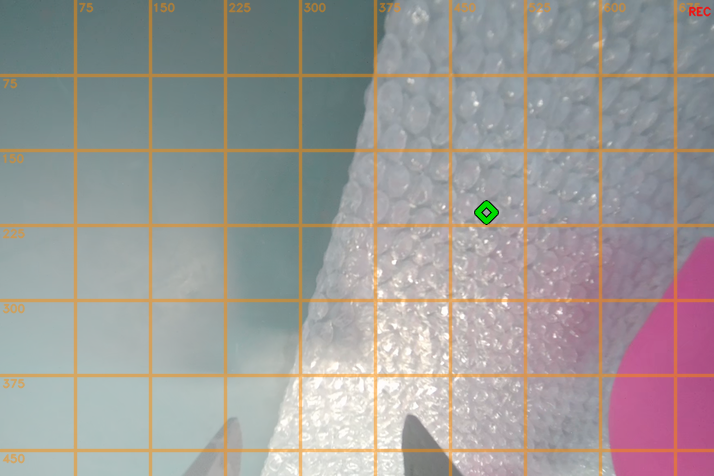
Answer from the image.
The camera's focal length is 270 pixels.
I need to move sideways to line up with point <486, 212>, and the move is 0.060 meters to the right.
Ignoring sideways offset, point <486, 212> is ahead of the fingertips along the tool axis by 0.033 meters.
